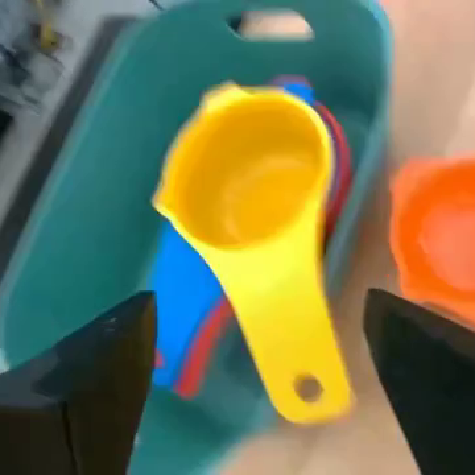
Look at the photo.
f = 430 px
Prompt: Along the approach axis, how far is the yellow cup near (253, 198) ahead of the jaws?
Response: 0.099 metres

